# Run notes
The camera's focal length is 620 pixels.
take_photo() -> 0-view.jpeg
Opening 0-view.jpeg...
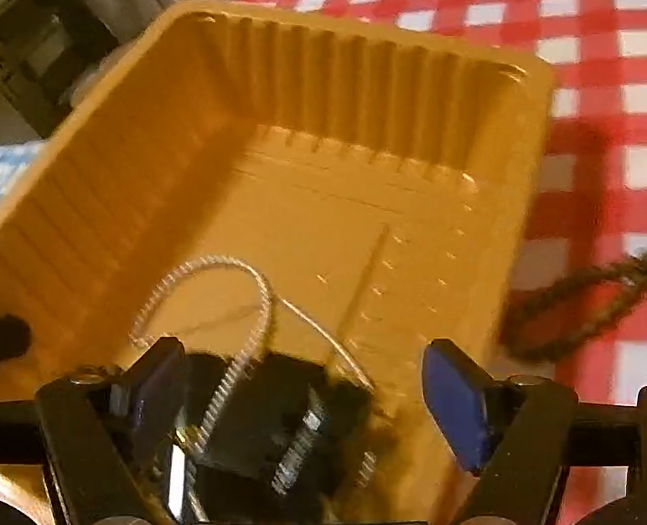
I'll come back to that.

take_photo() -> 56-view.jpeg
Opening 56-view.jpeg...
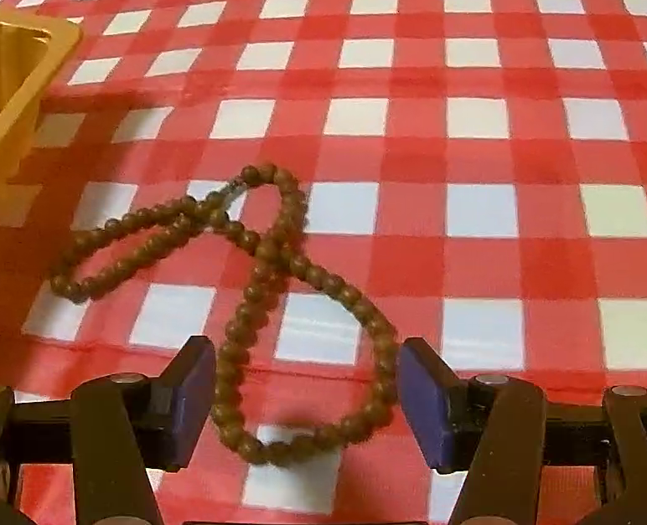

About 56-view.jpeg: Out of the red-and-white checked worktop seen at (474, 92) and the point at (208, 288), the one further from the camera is the red-and-white checked worktop seen at (474, 92).
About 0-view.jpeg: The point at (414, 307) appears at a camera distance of 0.283 m.
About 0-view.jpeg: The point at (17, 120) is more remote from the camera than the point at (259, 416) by 1.719 m.
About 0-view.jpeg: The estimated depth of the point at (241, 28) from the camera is 0.321 m.
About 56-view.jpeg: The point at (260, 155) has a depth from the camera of 0.276 m.
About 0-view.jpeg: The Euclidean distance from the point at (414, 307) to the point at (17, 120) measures 2.048 m.
